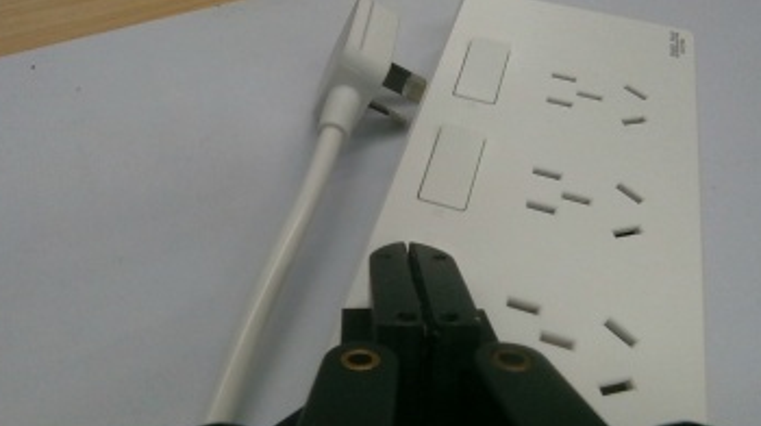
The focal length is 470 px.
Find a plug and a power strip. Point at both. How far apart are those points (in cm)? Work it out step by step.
Plug: pixel (359, 72), depth ~ 15.1 cm
Power strip: pixel (546, 185), depth ~ 13.4 cm
Gap across the image ~ 6.6 cm
Depth gap = 15.1 - 13.4 = 1.7 cm
Total distance = sqrt(gap across the image**2 + depth gap**2) = sqrt(6.6**2 + 1.7**2) = 6.8 cm
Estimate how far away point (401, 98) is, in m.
0.171
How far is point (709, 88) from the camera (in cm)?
19.1
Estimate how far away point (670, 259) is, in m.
0.123
